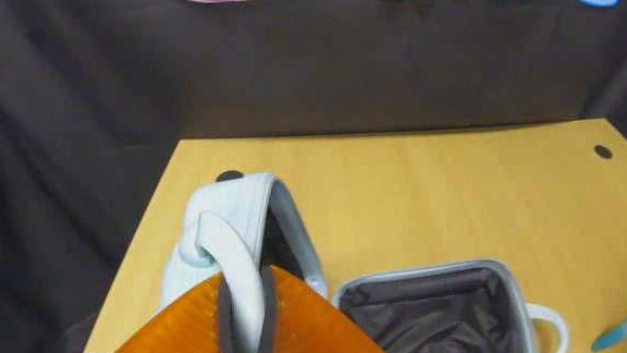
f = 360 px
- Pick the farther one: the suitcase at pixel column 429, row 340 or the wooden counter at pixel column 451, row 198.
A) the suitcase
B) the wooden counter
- B) the wooden counter
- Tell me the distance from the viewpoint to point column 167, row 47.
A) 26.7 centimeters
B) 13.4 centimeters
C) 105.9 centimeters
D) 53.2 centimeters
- D) 53.2 centimeters
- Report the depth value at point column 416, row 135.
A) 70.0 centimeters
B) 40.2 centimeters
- A) 70.0 centimeters
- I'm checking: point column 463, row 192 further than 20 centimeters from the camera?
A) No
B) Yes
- B) Yes
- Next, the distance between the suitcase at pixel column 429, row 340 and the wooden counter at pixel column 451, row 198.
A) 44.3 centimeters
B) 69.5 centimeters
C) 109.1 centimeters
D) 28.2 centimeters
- D) 28.2 centimeters
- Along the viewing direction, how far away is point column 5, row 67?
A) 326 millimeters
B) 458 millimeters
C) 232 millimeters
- B) 458 millimeters
